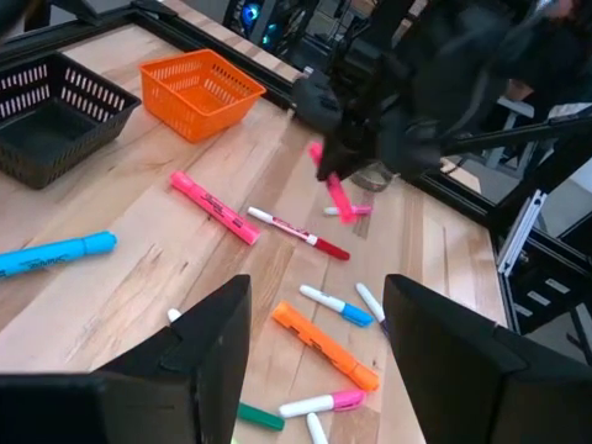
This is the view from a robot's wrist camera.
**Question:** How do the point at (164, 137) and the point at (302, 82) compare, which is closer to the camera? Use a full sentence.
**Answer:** Looking at the point at (164, 137) and the point at (302, 82), the camera sits closer to the point at (164, 137).

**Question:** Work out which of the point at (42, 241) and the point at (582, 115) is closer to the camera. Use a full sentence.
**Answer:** When the point at (42, 241) and the point at (582, 115) are compared by distance to the camera, the closer is the point at (42, 241).

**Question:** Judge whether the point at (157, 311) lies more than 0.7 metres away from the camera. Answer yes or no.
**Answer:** No.

